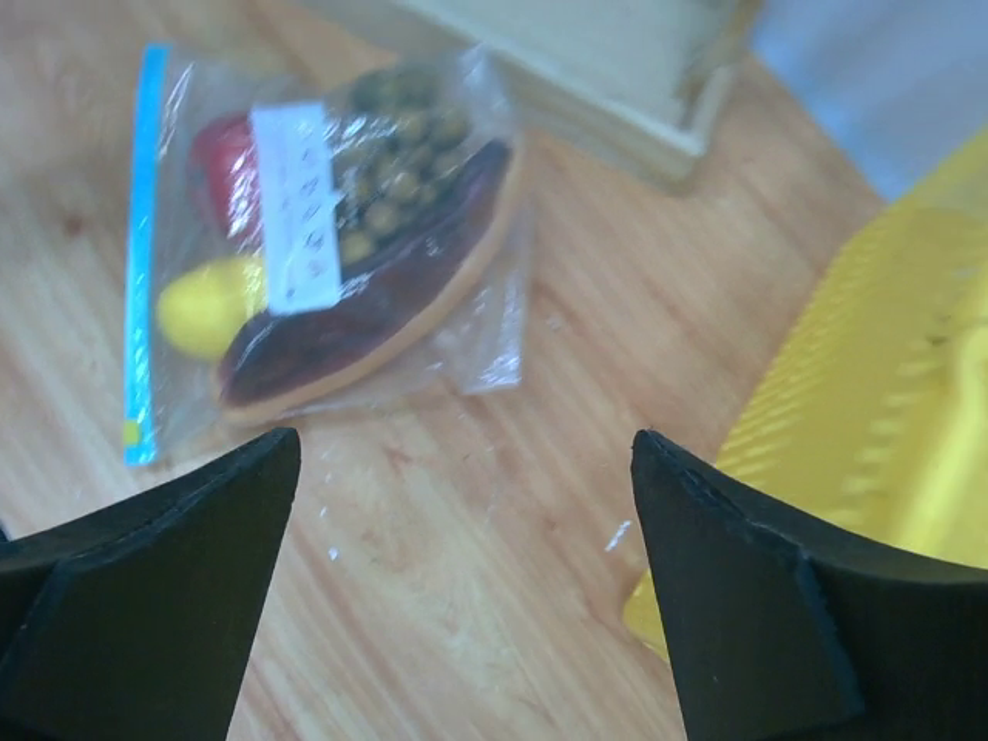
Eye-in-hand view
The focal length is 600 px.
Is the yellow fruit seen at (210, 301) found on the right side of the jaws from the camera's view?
no
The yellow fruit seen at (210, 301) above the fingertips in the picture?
Yes.
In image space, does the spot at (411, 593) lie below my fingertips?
Yes.
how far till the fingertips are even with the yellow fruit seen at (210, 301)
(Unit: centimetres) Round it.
16 centimetres along the approach axis.
